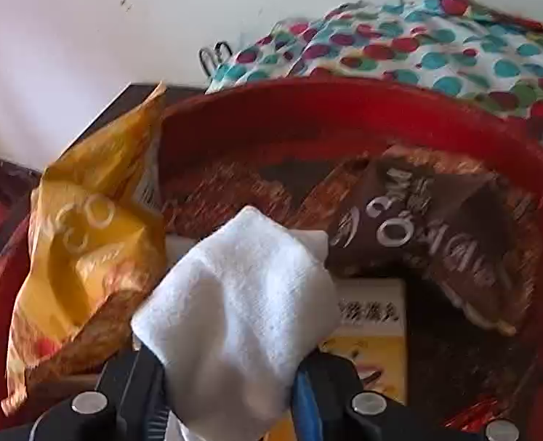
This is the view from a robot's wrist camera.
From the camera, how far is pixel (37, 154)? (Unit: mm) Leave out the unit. 1083
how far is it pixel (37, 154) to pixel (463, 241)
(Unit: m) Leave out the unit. 1.182
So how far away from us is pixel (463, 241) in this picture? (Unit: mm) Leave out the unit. 150
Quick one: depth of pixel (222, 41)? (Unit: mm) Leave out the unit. 550
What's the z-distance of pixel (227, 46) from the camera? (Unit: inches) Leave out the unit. 21.3
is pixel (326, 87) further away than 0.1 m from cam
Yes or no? Yes
